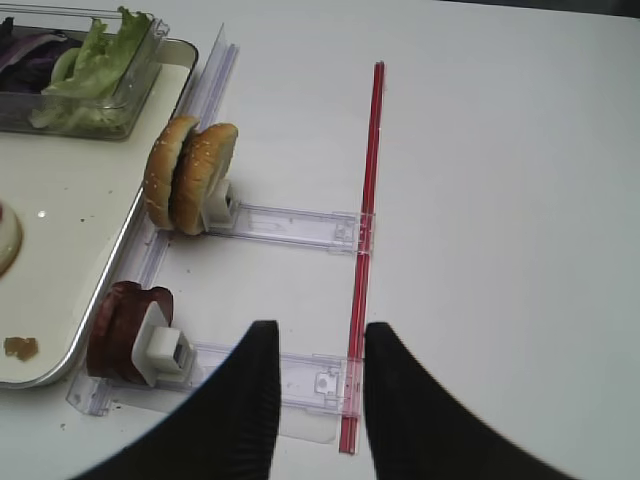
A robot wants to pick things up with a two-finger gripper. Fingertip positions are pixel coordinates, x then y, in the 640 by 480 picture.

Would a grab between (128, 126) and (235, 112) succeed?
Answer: No

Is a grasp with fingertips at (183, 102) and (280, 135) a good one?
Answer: No

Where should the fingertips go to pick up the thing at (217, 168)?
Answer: [[130, 178], [245, 160]]

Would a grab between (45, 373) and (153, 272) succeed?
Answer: No

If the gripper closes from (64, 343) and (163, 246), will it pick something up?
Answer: No

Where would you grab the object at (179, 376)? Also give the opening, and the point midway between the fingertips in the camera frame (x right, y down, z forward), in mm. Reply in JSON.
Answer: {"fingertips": [[79, 393], [189, 290]], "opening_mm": 88, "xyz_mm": [-118, 73, 315]}

